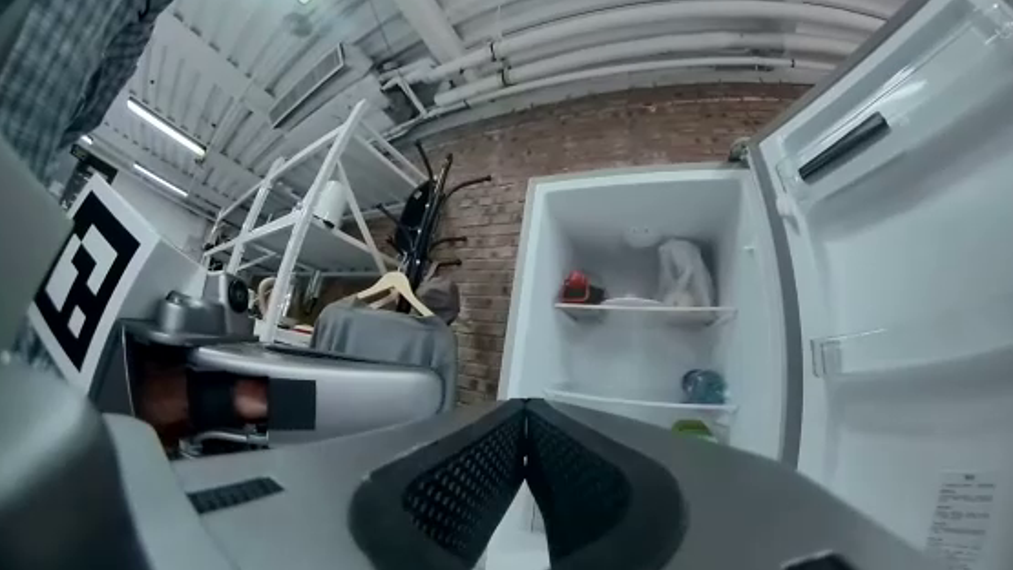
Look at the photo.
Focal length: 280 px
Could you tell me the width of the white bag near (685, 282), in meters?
About 0.126 m across.
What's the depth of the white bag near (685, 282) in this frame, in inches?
Estimated at 25.3 in.
